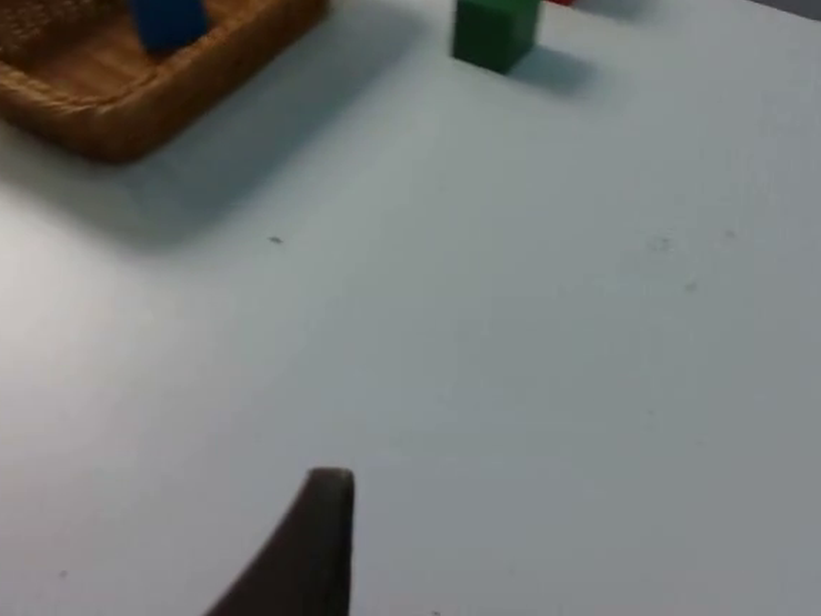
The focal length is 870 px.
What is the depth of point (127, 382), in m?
0.469
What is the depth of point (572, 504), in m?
0.420
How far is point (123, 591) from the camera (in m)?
0.393
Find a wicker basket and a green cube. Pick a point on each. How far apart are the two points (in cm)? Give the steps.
Wicker basket: at (39, 32), depth ≈ 65.9 cm
Green cube: at (498, 9), depth ≈ 62.0 cm
Gap across the image ≈ 34.0 cm
Depth gap = 65.9 − 62.0 = 3.9 cm
Total distance = √(gap across the image² + depth gap²) = √(34.0² + 3.9²) = 34.2 cm
